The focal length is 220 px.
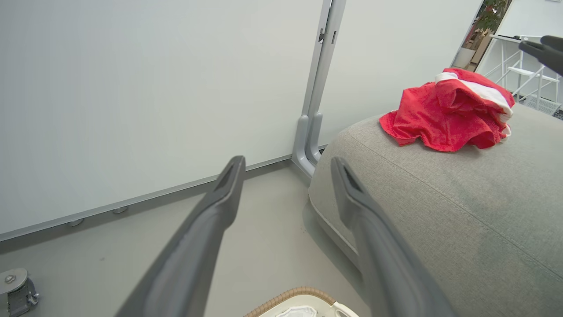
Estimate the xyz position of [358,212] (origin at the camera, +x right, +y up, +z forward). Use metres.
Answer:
(0.027, -0.022, 0.077)

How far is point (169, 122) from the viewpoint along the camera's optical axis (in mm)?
496

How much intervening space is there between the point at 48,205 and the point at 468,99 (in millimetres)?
858

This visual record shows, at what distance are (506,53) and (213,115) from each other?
150.76 inches

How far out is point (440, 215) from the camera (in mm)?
325

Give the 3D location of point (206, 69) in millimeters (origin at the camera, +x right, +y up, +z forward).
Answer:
(-171, 186, 480)

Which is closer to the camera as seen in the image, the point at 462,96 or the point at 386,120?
the point at 462,96

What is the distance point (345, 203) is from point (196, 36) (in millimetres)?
480

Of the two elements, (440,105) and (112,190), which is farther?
(112,190)

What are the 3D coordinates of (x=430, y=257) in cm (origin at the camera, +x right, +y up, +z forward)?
(23.4, -16.7, 33.1)

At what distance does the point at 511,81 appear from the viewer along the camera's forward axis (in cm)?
252.4

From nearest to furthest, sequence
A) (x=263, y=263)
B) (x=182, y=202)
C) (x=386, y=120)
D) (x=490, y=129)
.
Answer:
1. (x=490, y=129)
2. (x=386, y=120)
3. (x=263, y=263)
4. (x=182, y=202)

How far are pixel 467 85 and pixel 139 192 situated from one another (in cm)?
74.5

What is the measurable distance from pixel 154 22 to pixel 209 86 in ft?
0.530

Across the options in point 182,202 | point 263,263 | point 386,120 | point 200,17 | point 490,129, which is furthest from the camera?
point 182,202

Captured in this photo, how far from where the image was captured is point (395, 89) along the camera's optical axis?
0.974 meters

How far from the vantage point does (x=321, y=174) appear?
512 mm

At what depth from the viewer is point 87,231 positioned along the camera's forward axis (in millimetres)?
522

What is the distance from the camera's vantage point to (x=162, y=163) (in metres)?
0.539

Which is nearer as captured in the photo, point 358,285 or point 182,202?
point 358,285

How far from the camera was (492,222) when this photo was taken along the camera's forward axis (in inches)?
11.54

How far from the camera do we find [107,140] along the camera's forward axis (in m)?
0.441

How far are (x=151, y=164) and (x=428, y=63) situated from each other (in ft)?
4.008
